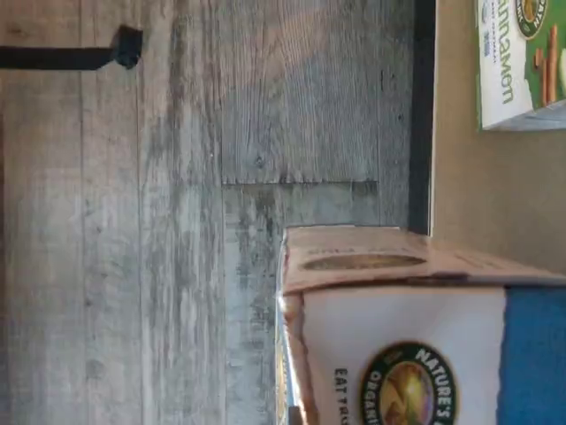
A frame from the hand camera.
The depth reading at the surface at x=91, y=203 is 45.1 centimeters.
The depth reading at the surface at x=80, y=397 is 45.2 centimeters.
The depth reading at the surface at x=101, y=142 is 45.0 centimeters.
